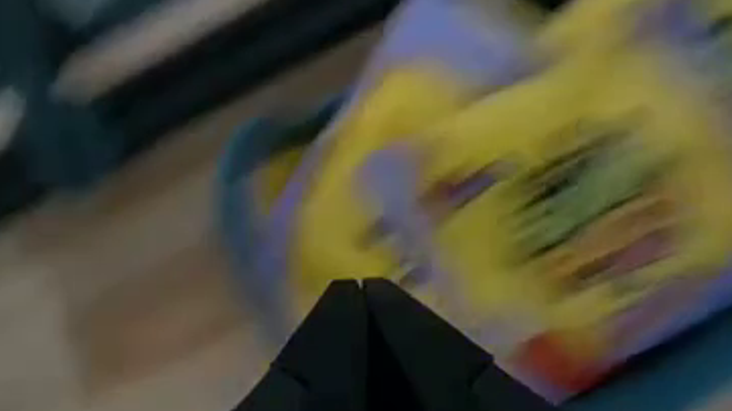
[INFO] depth reading for the spot at 329,300: 10 cm.
[INFO] the spot at 207,77 compared to the spot at 538,288, nearer: The spot at 538,288.
[INFO] depth to the spot at 473,77: 15 cm.
[INFO] extra camera distance the spot at 124,231 compared to the spot at 680,254: 6 cm.
[INFO] the spot at 124,231 to the spot at 680,254 straight line: 16 cm.
